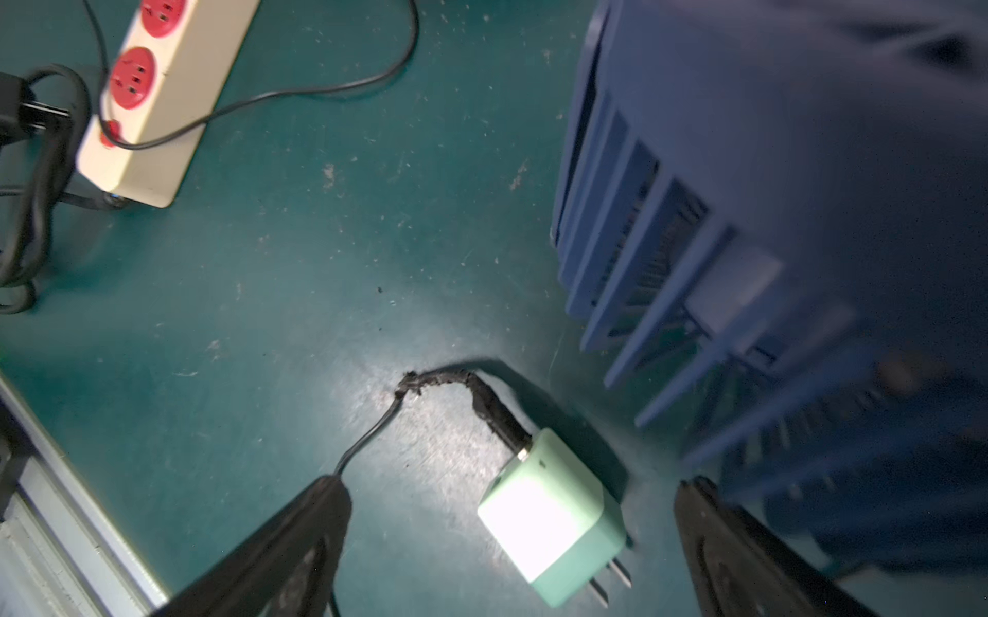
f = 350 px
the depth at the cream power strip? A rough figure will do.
approximately 21 cm
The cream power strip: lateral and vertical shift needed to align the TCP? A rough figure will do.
20 cm left / 13 cm up
